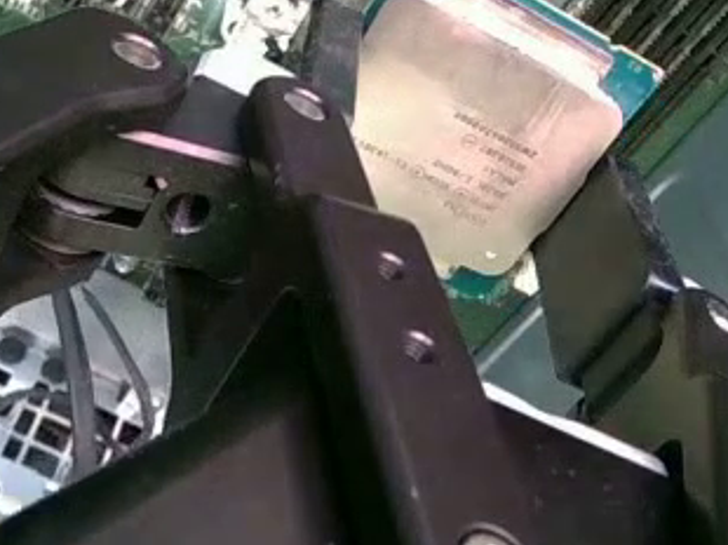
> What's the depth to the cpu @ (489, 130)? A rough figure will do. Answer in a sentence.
The z-distance from the camera to the cpu @ (489, 130) is 6 in.
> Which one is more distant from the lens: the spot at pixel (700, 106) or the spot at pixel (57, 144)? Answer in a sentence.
Of the spot at pixel (700, 106) and the spot at pixel (57, 144), the camera is farther from the spot at pixel (700, 106).
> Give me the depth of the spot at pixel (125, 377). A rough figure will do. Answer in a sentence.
The spot at pixel (125, 377) is at a depth of 13 in.
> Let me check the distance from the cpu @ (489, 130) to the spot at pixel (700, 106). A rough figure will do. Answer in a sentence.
The straight-line distance between the cpu @ (489, 130) and the spot at pixel (700, 106) is 5 in.
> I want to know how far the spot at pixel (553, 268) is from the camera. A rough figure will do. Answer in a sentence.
The spot at pixel (553, 268) lies at roughly 6 in from the camera.
